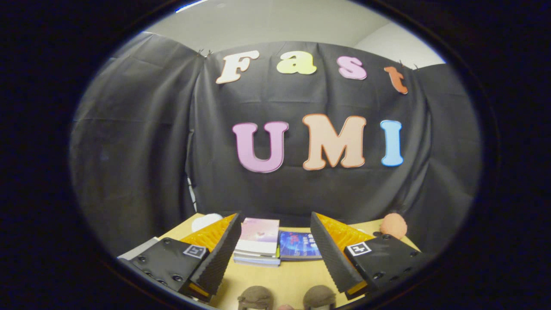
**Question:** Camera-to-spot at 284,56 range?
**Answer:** Approx. 65.4 cm

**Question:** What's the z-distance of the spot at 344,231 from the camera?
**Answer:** Approx. 9.5 cm

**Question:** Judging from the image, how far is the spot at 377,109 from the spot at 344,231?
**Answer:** Approx. 86.3 cm

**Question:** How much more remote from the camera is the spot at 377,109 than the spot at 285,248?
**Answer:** Approx. 23.5 cm

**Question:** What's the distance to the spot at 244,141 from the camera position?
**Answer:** Approx. 76.7 cm

